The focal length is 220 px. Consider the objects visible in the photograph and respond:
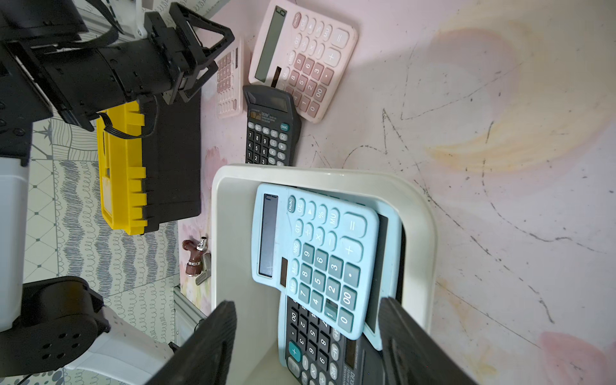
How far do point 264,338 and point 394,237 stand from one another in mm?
237

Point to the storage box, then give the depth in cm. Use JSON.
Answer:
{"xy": [424, 214], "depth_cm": 10.5}

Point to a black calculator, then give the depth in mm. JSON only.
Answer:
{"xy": [267, 133], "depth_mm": 356}

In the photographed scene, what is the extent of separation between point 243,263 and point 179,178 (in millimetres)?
361

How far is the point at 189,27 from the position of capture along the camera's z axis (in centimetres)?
25.7

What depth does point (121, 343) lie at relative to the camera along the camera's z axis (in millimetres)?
331

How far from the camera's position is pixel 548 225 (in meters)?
0.177

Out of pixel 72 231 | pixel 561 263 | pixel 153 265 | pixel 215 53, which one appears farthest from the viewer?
pixel 153 265

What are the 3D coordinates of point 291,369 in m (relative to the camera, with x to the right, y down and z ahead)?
(-0.018, 0.223, 0.284)

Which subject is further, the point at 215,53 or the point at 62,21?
the point at 215,53

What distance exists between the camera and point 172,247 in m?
0.730

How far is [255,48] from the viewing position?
1.088 ft

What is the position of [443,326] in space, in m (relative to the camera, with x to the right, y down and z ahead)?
(0.147, 0.137, 0.228)

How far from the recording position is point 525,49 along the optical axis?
181 mm

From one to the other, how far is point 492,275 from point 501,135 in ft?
0.396

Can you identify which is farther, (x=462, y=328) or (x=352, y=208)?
(x=462, y=328)

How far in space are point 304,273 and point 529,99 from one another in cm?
24.9

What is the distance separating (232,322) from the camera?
9.3 cm

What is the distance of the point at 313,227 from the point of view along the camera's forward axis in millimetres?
222
